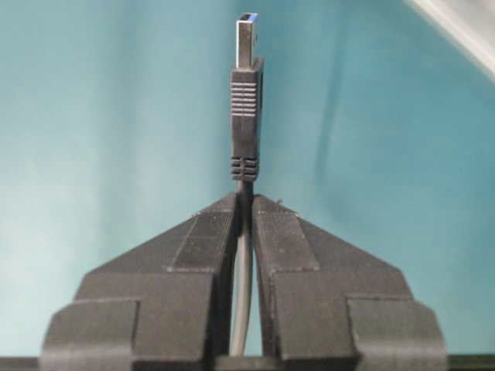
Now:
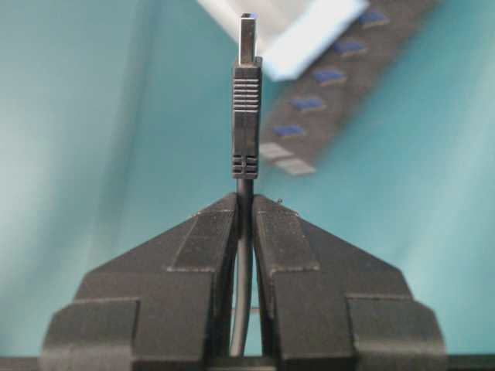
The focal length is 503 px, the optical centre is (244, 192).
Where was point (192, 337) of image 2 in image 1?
on the gripper
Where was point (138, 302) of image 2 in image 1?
on the gripper
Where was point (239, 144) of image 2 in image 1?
moved
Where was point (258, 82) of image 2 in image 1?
moved
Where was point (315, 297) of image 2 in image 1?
on the gripper
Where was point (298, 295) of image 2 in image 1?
on the gripper
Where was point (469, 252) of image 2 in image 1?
out of view
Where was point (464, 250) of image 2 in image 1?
out of view
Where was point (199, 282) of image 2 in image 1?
on the gripper
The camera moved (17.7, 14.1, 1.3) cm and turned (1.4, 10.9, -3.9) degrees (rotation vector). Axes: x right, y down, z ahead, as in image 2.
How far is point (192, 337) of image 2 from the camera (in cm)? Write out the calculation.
In image 1: it moves with the camera, so can't triangulate
Depth by eye ≈ 8.0 cm
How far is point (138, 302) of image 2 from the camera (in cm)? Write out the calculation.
In image 1: it moves with the camera, so can't triangulate
Depth by eye ≈ 8.2 cm
